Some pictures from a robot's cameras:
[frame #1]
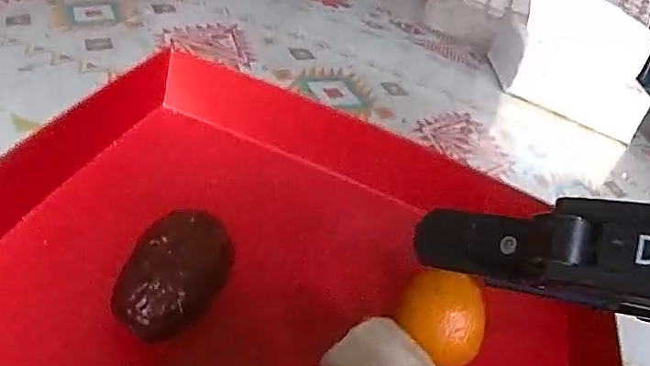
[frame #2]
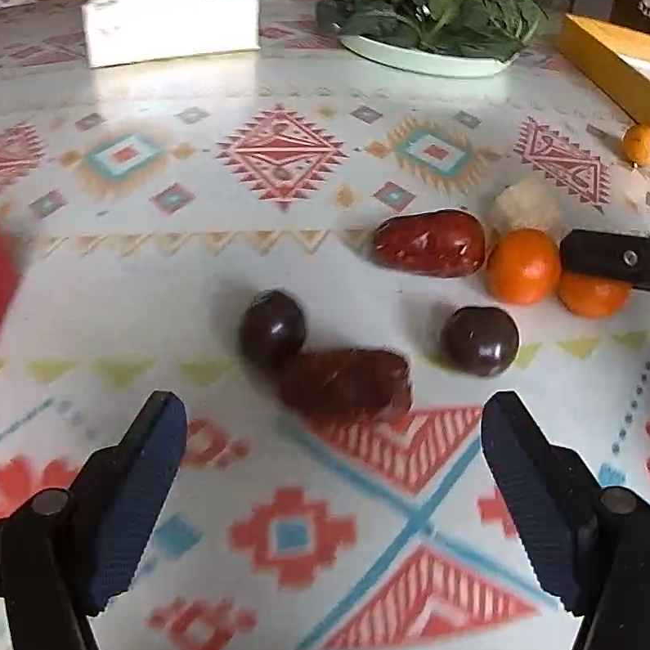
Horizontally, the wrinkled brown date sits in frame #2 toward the right.
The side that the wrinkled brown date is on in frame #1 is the left.
